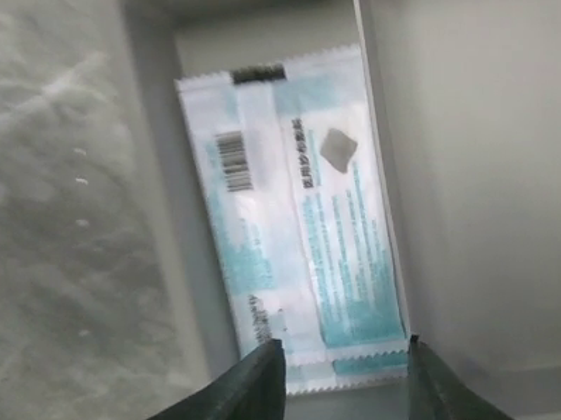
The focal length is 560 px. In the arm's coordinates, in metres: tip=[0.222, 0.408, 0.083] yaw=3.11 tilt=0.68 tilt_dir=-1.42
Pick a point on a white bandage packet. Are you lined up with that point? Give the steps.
White bandage packet: pixel (284, 147)
Spot straight below the gripper: (369, 311)
Gap right in the picture ~ -0.028 m
Gap up in the picture ~ 0.056 m
Picture right, in the arm's axes = (cos(yaw), sin(yaw)) = (cos(3.11), sin(3.11)) = (-1.000, 0.032)
Picture up, in the arm's axes = (-sin(yaw), cos(yaw)) = (-0.032, -1.000)
Move = gap right * picture right + gap up * picture up = -0.028 * (-1.000, 0.032) + 0.056 * (-0.032, -1.000) = (0.026, -0.057) m
New position = tip + move = (0.222, 0.408) + (0.026, -0.057) = (0.248, 0.351) m
Length of the move = sqrt(0.026**2 + (-0.057)**2) = 0.063 m
Lined up (within 0.02 m)? 0.063 >= 0.02, so no
